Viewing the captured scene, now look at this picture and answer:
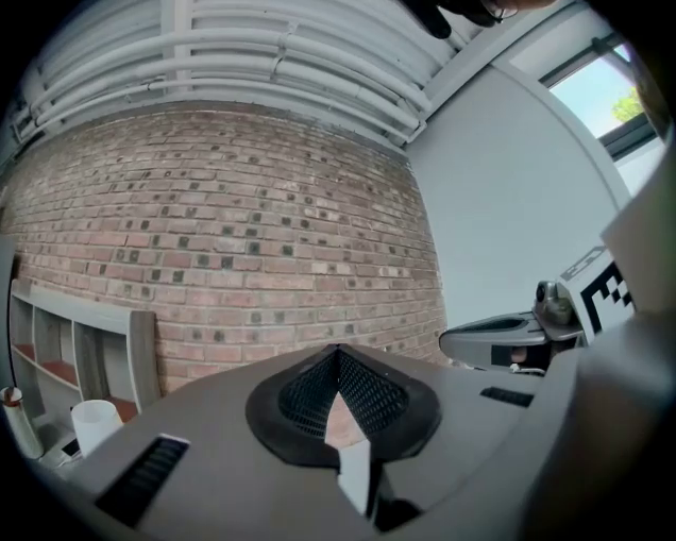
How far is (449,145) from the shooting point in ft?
2.728

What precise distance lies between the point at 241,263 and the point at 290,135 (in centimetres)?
74.0

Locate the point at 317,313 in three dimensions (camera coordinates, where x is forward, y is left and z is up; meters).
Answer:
(0.551, 0.073, -0.151)

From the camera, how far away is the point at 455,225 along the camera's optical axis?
84.8 cm

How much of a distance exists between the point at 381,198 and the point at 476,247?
0.616 m

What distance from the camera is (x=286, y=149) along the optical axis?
65.6 cm

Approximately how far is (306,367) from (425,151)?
61.26 inches

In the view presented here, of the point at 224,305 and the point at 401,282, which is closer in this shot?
the point at 224,305

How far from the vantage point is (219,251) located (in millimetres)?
453

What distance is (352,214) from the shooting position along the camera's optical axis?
0.726 metres

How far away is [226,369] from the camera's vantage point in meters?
0.382

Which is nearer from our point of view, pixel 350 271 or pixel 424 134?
pixel 350 271

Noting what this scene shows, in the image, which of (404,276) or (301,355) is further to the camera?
(404,276)

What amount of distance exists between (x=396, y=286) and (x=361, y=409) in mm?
722

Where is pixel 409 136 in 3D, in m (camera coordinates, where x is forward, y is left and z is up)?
(0.922, -0.535, 0.996)

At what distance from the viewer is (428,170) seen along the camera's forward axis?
1005mm

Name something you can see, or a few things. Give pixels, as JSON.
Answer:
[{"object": "white side wall", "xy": [497, 210]}, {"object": "window", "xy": [609, 89]}]

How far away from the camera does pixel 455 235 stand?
2.789 ft
